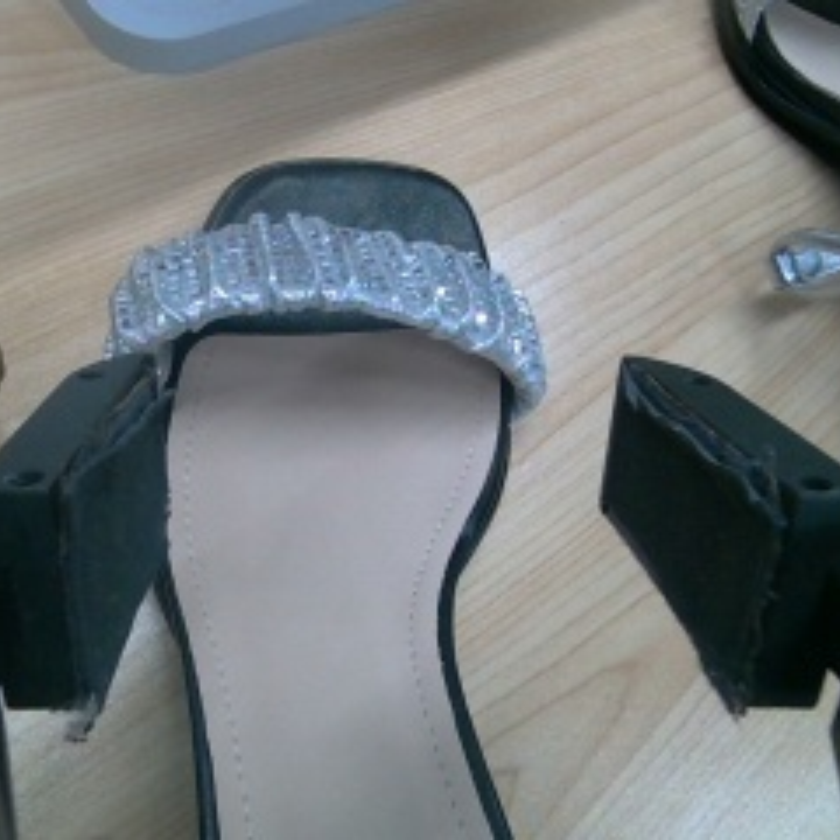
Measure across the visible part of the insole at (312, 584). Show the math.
Physical size ~ 5.3 cm
Edges: (176, 584), (442, 584)
Size in pixels = 442 - 176 = 266 px
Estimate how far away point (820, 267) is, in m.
0.21
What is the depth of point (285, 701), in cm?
12.8
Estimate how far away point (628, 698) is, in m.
0.18
